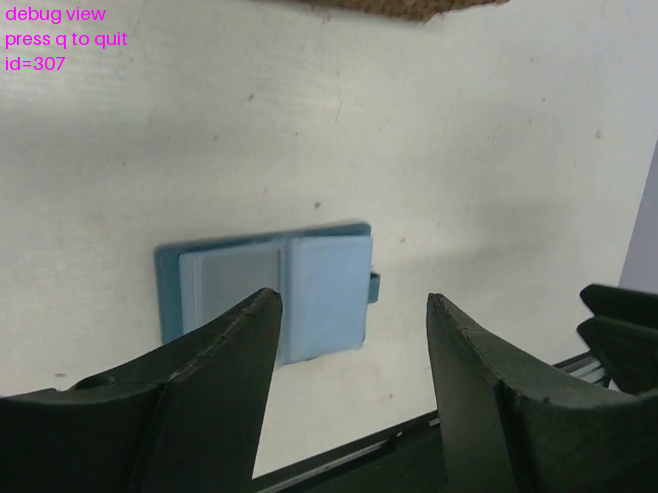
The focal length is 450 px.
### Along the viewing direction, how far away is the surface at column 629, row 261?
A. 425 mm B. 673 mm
B

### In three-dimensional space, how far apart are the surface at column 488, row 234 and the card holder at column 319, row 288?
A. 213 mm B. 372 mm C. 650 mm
A

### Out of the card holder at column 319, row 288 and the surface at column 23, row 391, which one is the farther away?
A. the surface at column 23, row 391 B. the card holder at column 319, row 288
B

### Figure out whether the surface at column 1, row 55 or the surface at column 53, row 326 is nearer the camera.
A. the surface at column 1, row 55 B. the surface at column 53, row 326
A

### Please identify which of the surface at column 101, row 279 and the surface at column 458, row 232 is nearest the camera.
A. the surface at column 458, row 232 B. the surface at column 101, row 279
B

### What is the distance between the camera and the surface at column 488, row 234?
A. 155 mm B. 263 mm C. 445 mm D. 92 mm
C

